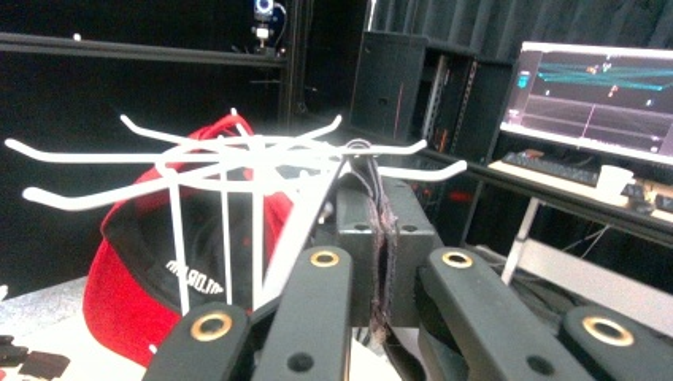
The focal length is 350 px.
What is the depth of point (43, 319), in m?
1.231
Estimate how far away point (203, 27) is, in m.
1.322
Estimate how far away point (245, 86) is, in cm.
149.9
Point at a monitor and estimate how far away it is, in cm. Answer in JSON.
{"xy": [592, 91], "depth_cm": 124.0}
